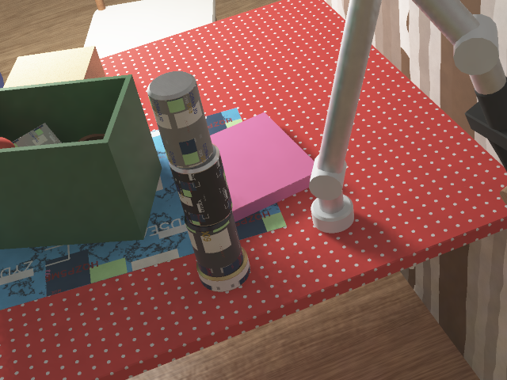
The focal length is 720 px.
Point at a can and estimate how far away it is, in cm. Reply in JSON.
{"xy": [181, 119], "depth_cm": 94.5}
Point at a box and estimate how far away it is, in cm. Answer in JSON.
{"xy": [261, 165], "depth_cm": 134.8}
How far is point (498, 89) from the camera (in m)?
0.949
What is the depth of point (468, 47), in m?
0.894
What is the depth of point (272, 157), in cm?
136.0
